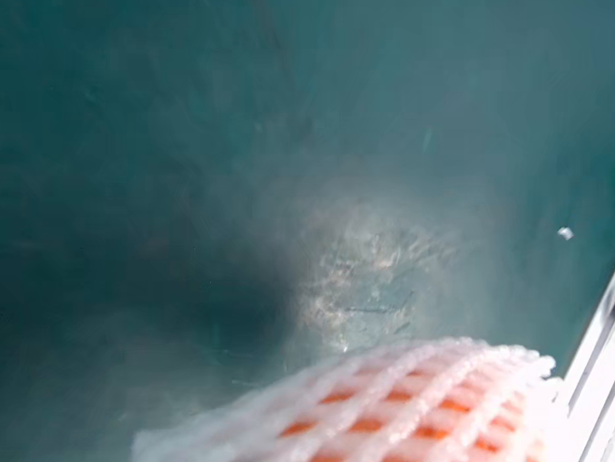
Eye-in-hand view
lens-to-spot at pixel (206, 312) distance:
16.8 cm
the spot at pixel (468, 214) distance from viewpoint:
19.6 cm
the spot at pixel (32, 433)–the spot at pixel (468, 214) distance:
17.2 cm
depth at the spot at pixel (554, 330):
21.6 cm
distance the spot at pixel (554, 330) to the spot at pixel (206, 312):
17.5 cm
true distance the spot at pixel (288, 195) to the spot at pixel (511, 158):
11.1 cm
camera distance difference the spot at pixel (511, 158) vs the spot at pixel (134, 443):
3.6 cm
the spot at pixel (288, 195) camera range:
17.3 cm
